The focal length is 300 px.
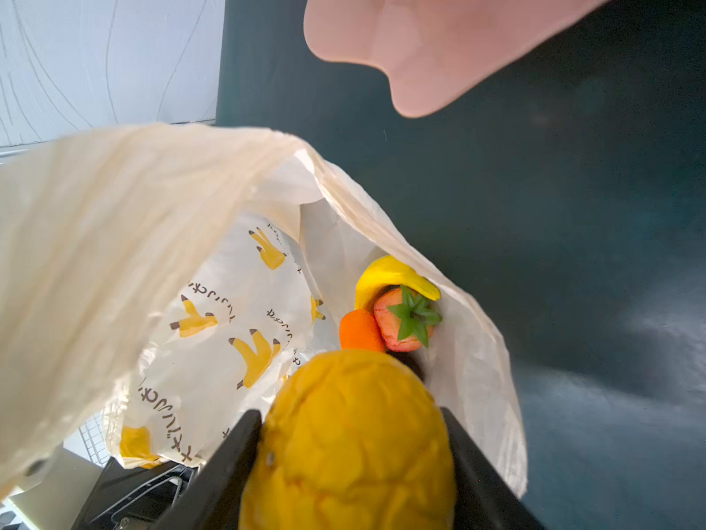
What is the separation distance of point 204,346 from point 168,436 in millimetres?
65

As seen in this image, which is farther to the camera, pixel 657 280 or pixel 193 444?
pixel 193 444

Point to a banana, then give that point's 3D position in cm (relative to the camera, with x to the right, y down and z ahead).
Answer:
(395, 275), at (3.5, 0.8, 24.8)

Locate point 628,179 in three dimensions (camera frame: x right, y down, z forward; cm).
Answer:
(12.4, -3.6, 13.7)

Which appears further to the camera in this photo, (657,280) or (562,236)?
(562,236)

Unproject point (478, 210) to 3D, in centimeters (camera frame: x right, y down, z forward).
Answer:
(8.5, -3.5, 20.4)

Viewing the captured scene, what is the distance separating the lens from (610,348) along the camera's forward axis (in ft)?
0.548

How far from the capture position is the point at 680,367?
0.145 m

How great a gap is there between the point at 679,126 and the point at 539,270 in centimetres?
8.6

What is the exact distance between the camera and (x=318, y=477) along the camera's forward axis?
0.220 ft

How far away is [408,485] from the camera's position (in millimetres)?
68

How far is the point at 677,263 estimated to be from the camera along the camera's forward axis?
0.133 m

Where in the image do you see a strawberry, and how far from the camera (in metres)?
(407,319), 0.246 metres

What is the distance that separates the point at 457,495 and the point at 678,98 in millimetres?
156

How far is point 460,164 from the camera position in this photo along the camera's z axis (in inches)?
8.03

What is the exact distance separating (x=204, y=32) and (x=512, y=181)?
583mm

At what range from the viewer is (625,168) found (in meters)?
0.136

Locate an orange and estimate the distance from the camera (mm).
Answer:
(360, 330), 270 mm

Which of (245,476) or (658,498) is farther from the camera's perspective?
(658,498)

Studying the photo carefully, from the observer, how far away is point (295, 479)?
2.70 inches
